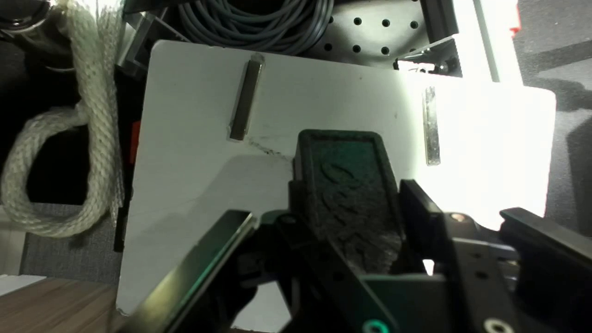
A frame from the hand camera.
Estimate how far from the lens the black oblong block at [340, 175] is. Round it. Maybe 17 cm.
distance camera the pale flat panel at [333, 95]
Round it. The camera is 25 cm from the pale flat panel at [333, 95].
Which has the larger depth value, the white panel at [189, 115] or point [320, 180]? Farther: the white panel at [189, 115]
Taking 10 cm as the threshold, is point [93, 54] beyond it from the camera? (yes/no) Yes.
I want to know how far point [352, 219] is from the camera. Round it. Around 15 cm.
